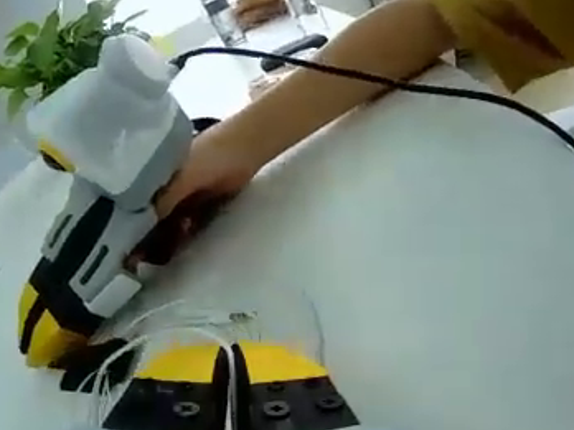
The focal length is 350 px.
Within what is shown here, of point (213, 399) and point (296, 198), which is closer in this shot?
point (213, 399)

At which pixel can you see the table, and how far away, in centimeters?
(470, 261), 14.6 centimeters

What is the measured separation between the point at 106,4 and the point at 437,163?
870 mm

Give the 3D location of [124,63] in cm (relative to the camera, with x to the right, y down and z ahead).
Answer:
(-7.2, -6.9, 13.5)

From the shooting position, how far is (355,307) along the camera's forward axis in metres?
0.155

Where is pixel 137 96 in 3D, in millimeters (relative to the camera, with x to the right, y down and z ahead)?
(-69, -56, 146)

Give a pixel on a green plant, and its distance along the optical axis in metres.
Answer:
(50,50), 0.525 metres

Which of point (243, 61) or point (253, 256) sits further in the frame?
point (243, 61)

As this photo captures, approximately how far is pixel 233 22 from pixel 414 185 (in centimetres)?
91.3

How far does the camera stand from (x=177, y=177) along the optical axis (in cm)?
20.1

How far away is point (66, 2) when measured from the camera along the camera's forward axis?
1649 mm

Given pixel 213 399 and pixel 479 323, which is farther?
pixel 479 323

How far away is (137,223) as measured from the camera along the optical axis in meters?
0.176

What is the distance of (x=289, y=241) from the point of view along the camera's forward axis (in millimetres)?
207

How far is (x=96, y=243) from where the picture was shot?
0.197 metres

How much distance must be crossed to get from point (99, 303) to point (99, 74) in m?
0.125

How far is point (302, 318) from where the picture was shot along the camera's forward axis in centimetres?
16.1

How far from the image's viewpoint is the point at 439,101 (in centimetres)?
26.5

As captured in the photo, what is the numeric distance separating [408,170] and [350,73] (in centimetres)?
10.0

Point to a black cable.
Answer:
[421,86]
